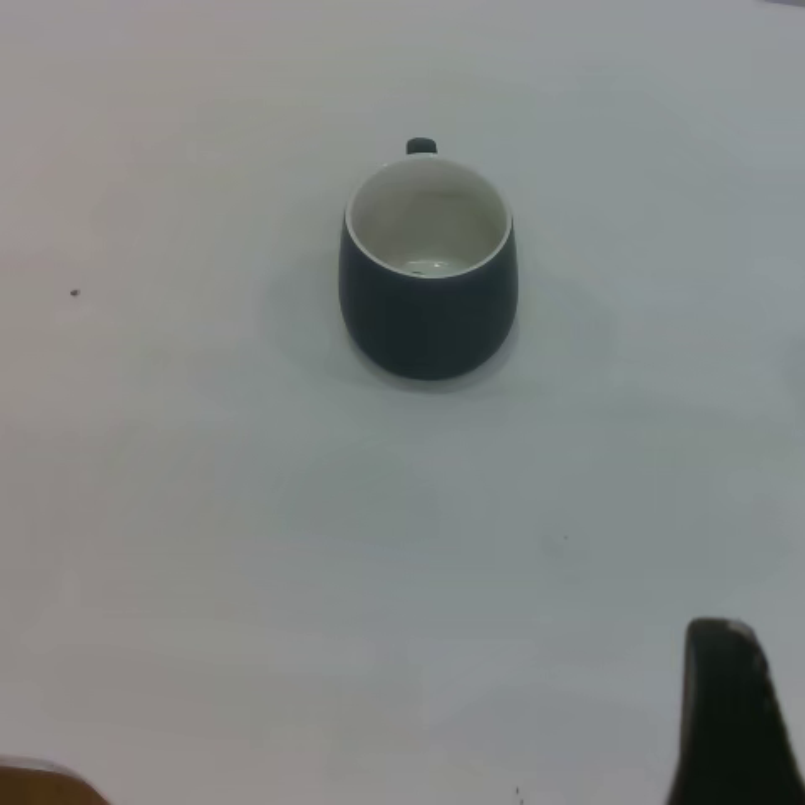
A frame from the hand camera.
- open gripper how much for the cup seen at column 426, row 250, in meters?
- 0.088m wide.
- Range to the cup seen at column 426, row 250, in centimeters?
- That's 57.6cm.
